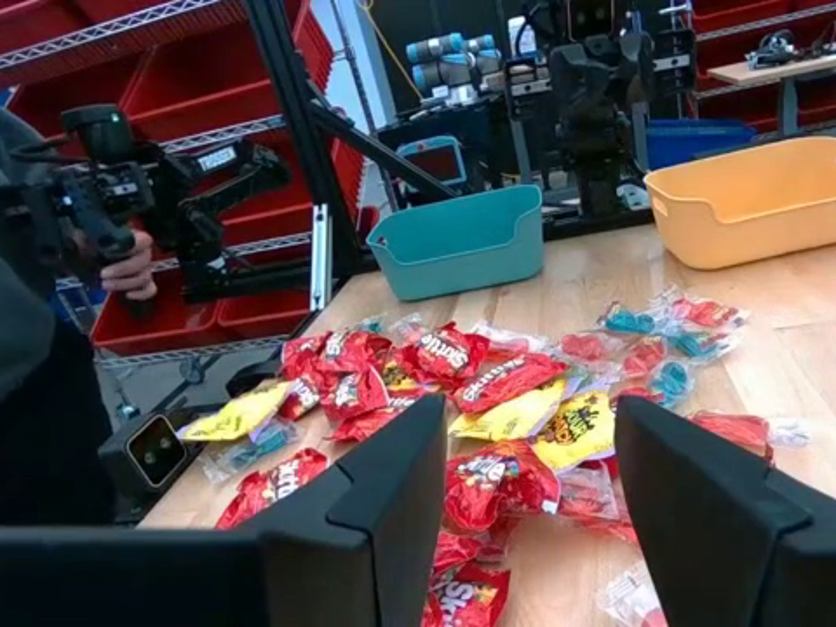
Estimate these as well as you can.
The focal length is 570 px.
Moving from the red packet at (x=276, y=479) to the candy at (x=500, y=481), does the horizontal pixel coordinate increase?
yes

To grab the red packet at (x=276, y=479) from the side while staying clear of the candy at (x=500, y=481), approach from its right or left side, camera's view?
left

Suppose a cable pulls the candy at (x=500, y=481) and the yellow packet at (x=222, y=427) toward the lens at the same speed. Does the yellow packet at (x=222, y=427) arrive first?
no

A person stands in front of the camera, facing it. Which of their hands, left or right, is nearer to the yellow packet at (x=222, y=427)?
right

